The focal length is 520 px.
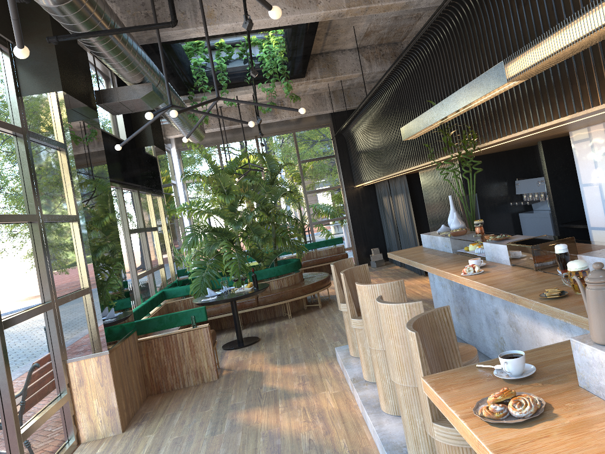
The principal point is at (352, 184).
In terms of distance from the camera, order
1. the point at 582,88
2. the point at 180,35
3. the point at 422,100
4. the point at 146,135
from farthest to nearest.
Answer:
the point at 146,135
the point at 422,100
the point at 180,35
the point at 582,88

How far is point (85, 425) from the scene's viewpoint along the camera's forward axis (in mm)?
4855

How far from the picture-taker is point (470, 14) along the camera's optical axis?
5177 millimetres

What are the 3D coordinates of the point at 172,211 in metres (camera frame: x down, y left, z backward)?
(0.48, 3.26, -9.52)

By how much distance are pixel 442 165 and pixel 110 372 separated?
537 centimetres

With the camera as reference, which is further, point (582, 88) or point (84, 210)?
point (84, 210)

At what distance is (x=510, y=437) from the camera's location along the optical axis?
4.58 feet

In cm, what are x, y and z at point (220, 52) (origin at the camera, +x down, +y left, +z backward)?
(-236, 237, -938)

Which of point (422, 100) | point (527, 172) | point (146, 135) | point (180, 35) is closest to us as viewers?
point (180, 35)

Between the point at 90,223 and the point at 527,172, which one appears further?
the point at 527,172

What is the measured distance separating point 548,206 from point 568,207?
235 mm

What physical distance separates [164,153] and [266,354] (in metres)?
4.74

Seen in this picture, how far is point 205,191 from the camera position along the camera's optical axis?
518 inches

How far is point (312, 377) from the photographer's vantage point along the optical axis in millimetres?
5470

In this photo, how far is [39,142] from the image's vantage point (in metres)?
4.93

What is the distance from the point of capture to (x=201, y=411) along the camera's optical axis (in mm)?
5098

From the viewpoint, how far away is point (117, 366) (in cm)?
509

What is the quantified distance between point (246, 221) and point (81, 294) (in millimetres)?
4260

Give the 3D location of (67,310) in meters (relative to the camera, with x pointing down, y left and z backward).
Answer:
(1.16, 2.66, -4.89)

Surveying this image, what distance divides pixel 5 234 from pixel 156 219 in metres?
4.57

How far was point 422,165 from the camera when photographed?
7477 millimetres

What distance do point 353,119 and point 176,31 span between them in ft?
19.6

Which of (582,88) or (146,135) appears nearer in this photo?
(582,88)
